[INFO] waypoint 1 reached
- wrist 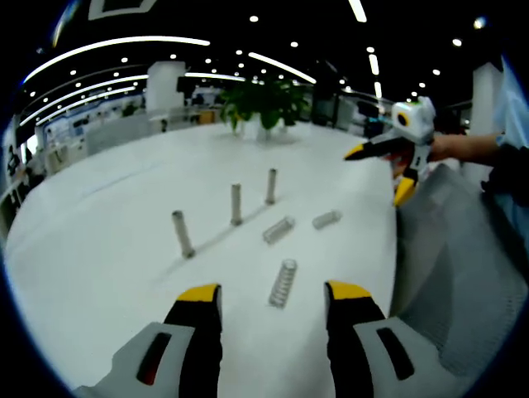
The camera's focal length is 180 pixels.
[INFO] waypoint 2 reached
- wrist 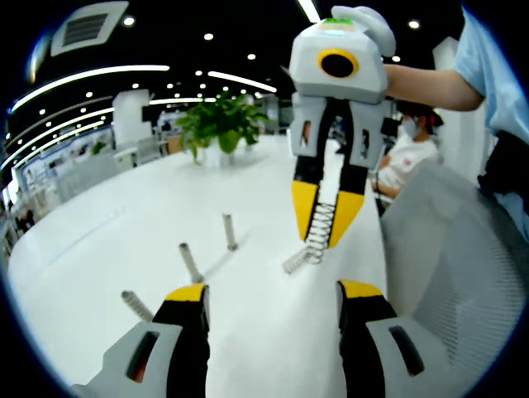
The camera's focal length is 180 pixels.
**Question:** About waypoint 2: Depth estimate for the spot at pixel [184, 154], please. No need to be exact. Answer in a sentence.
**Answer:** The picture puts the spot at pixel [184, 154] at a depth of 40 inches.

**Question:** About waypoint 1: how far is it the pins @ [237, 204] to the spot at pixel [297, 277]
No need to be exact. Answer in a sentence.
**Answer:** The distance of the pins @ [237, 204] from the spot at pixel [297, 277] is about 5 inches.

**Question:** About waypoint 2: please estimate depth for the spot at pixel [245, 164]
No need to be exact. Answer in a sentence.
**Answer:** The z-distance from the camera to the spot at pixel [245, 164] is 27 inches.

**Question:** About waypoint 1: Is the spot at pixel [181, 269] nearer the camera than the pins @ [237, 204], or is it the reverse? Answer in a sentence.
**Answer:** From the camera's viewpoint, the closer of the spot at pixel [181, 269] and the pins @ [237, 204] is the spot at pixel [181, 269].

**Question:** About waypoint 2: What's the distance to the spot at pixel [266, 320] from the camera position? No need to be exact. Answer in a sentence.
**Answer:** The picture puts the spot at pixel [266, 320] at a depth of 6 inches.

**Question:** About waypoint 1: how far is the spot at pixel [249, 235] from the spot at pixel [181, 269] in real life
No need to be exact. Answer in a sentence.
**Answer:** Going straight from the spot at pixel [181, 269] to the spot at pixel [249, 235] covers 4 inches.

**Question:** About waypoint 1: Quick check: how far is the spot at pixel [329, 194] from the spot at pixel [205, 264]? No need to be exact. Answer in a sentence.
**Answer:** The distance of the spot at pixel [329, 194] from the spot at pixel [205, 264] is about 11 inches.

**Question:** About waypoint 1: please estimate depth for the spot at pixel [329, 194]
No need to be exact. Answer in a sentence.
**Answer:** From the look of it, the spot at pixel [329, 194] is 14 inches from the camera.

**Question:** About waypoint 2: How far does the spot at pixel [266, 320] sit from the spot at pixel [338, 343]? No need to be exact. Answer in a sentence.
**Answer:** The actual distance between the spot at pixel [338, 343] and the spot at pixel [266, 320] is close to 3 inches.

